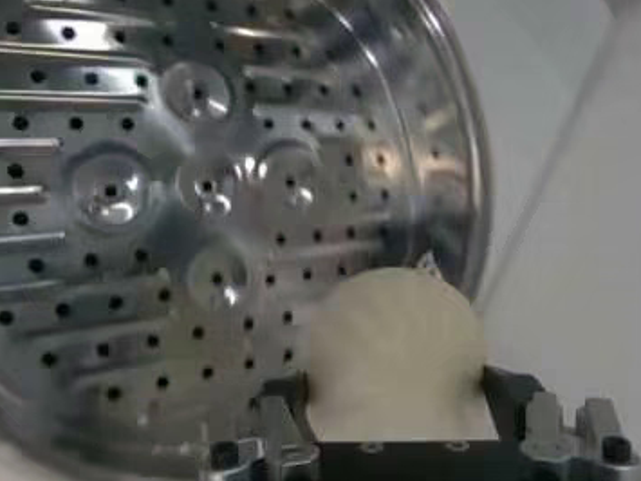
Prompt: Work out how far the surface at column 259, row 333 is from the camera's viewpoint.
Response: 13.9 in

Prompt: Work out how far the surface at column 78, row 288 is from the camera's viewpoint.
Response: 12.3 in

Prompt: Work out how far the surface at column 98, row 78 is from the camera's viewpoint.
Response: 12.6 in

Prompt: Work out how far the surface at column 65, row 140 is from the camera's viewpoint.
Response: 12.2 in

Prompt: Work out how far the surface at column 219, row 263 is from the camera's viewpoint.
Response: 13.5 in

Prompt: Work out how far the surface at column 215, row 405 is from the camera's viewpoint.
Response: 13.3 in

